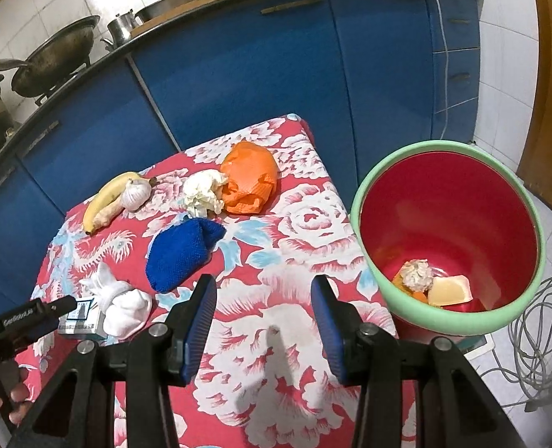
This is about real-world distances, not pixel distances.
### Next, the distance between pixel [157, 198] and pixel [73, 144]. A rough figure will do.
Approximately 13 inches.

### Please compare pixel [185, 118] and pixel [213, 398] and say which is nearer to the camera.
Pixel [213, 398].

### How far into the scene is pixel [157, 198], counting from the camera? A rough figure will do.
Approximately 14 inches.

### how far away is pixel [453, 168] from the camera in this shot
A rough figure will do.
Approximately 11 inches.

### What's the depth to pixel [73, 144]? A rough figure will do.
Approximately 17 inches.

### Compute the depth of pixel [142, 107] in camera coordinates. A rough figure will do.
Approximately 18 inches.

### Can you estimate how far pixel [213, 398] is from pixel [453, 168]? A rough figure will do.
Approximately 15 inches.

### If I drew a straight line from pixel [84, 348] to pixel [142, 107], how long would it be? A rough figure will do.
Approximately 21 inches.

